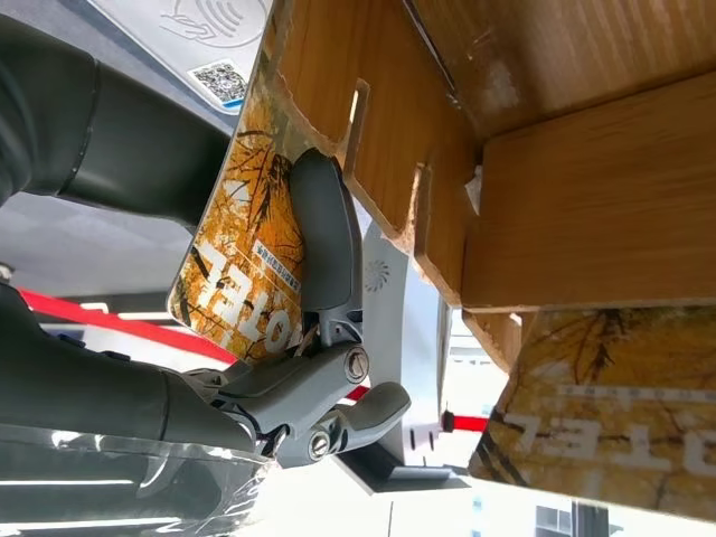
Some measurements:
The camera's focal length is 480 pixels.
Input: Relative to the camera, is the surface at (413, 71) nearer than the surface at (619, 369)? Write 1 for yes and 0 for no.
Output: 0
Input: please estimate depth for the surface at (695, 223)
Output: 0.102 m
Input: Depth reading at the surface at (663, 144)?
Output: 0.112 m
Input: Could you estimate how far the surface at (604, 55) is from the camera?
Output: 0.118 m
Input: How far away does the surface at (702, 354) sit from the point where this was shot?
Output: 0.088 m
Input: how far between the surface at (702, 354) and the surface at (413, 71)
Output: 0.090 m
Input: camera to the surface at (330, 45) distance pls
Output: 0.107 m
